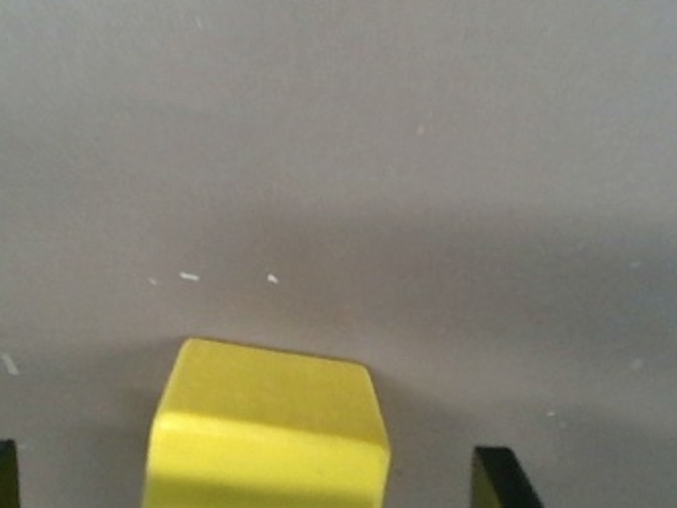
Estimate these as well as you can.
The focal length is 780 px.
closer: the spot at (597, 500) or the spot at (244, 382) = The spot at (244, 382)
closer: the spot at (675, 178) or the spot at (357, 468) = The spot at (357, 468)
depth at the spot at (506, 182) = 20 centimeters
the spot at (387, 408) distance to camera = 21 centimeters
measured depth of the spot at (399, 9) = 19 centimeters
